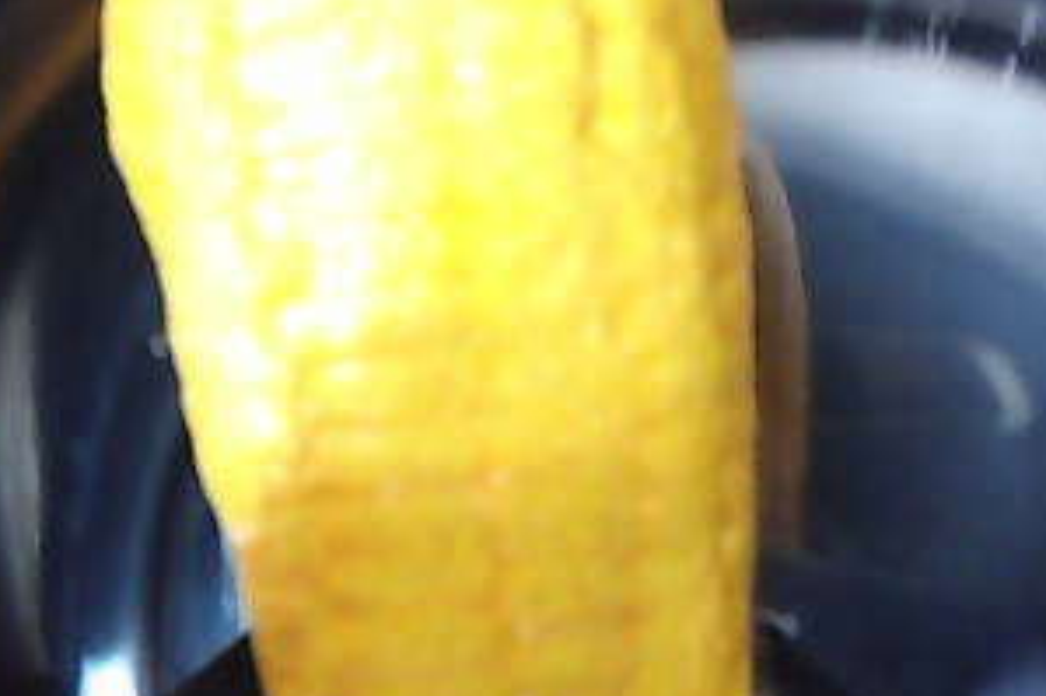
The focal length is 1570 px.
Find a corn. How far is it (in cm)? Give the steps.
Pixel: (442, 459)
Endpoints: (204, 489), (756, 415)
Span in pixels = sqrt((756 - 204)**2 + (489 - 415)**2) = 557 px
Physical span ~ 3.6 cm
Depth = focal length * physical span / span in pixels = 1570 * 3.6 / 557 = 10.1 cm
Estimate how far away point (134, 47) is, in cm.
9.4
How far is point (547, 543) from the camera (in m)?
0.096
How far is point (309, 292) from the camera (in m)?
0.092
